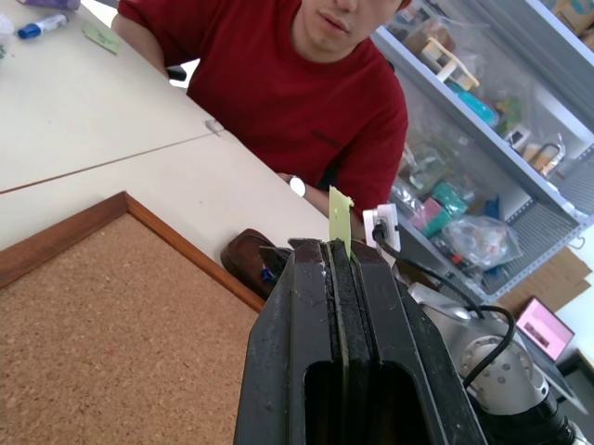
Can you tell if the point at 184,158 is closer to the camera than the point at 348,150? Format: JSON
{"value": true}
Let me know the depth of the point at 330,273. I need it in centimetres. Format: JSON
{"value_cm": 7.7}
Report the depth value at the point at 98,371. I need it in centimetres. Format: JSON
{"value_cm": 19.1}
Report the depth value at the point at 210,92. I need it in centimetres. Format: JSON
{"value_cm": 73.7}
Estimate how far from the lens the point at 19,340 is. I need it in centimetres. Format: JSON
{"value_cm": 17.6}
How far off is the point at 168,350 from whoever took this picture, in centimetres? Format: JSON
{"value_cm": 22.9}
